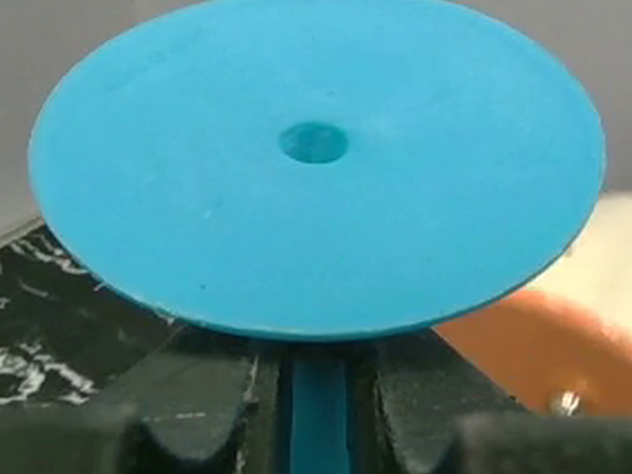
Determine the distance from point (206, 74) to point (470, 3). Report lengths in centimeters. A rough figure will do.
Somewhere around 58 centimeters.
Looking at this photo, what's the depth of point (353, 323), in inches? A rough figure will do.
About 4 inches from the camera.
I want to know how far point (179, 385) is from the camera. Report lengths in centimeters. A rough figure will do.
It's 9 centimeters away.
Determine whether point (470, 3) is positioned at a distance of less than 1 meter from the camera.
Yes
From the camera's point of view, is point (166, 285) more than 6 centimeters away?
Yes
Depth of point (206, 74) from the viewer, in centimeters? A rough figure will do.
The camera is 12 centimeters from point (206, 74).
